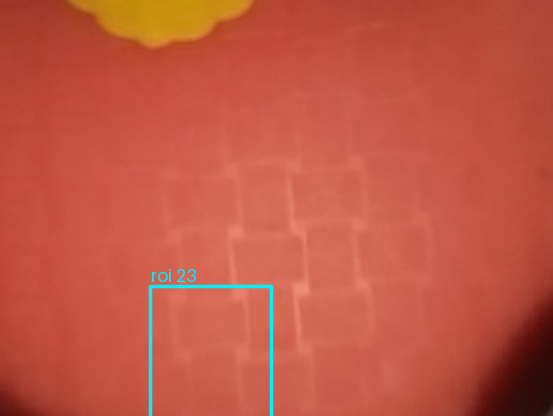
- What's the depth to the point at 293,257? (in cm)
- ~8.8 cm.
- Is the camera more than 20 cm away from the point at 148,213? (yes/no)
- No.
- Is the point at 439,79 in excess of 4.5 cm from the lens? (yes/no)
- Yes.
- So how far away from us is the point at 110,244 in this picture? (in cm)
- ~8.5 cm.
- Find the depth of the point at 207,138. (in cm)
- ~8.3 cm.
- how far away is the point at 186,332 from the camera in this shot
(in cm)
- ~8.9 cm.
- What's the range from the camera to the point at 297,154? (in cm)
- ~8.5 cm.
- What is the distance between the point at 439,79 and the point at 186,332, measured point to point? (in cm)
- ~4.8 cm.
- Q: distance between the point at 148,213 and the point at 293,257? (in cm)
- ~2.0 cm.
